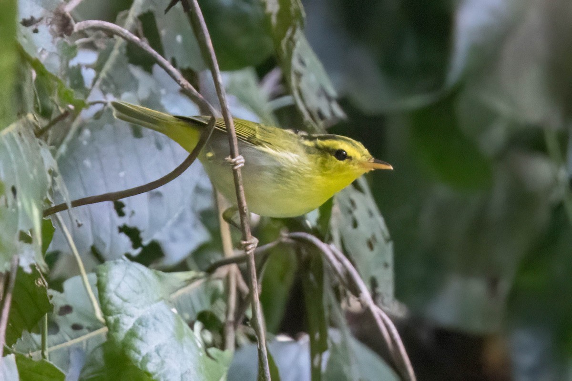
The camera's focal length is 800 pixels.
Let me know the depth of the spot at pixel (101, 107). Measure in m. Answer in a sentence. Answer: The range from the camera to the spot at pixel (101, 107) is 0.275 m.
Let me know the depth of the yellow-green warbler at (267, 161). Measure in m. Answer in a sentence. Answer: The range from the camera to the yellow-green warbler at (267, 161) is 0.285 m.
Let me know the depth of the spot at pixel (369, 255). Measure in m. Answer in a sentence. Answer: The range from the camera to the spot at pixel (369, 255) is 0.315 m.
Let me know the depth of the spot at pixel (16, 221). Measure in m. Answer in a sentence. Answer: The range from the camera to the spot at pixel (16, 221) is 0.199 m.
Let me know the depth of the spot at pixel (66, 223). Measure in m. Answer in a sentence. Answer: The range from the camera to the spot at pixel (66, 223) is 0.252 m.
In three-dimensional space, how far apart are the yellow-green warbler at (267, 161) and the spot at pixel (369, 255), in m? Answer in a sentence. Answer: A string stretched from the yellow-green warbler at (267, 161) to the spot at pixel (369, 255) would measure 0.061 m.
